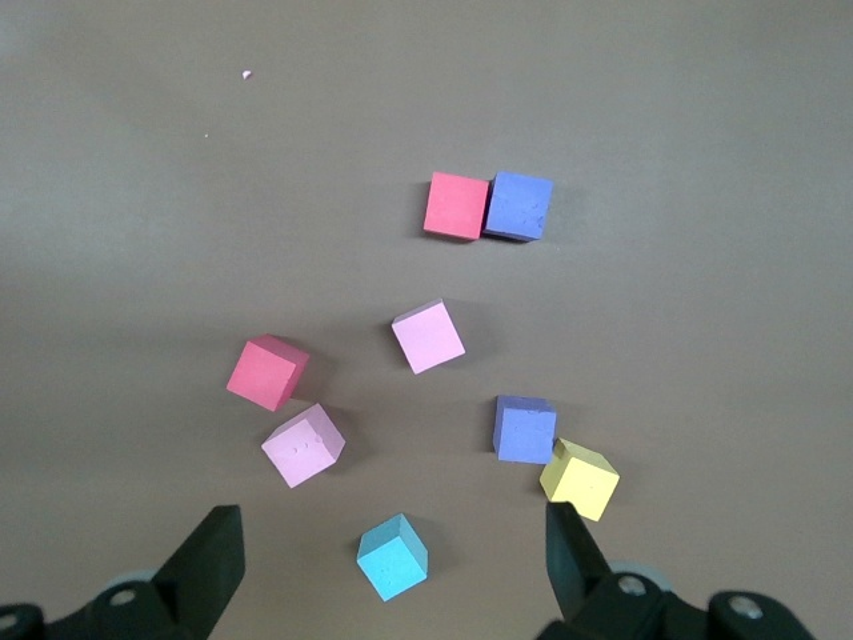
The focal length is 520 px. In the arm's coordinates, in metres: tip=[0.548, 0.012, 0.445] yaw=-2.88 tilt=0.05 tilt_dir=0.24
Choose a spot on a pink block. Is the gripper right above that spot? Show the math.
Pink block: pixel (427, 336)
Spot straight below the gripper: (432, 336)
Offset right in the picture ~ -0.005 m
Offset up in the picture ~ 0.000 m
Picture right, in the arm's axes = (cos(yaw), sin(yaw)) = (cos(-2.88), sin(-2.88)) = (-0.966, -0.259)
Picture up, in the arm's axes = (-sin(yaw), cos(yaw)) = (0.259, -0.966)
Move = offset right * picture right + offset up * picture up = -0.005 * (-0.966, -0.259) + 0.000 * (0.259, -0.966) = (0.005, 0.001) m
Target = tip + move = (0.548, 0.012) + (0.005, 0.001) = (0.553, 0.013) m
Length of the move = sqrt(0.005**2 + 0.001**2) = 0.005 m
Lined up (within 0.02 m)? 0.005 < 0.02, so yes
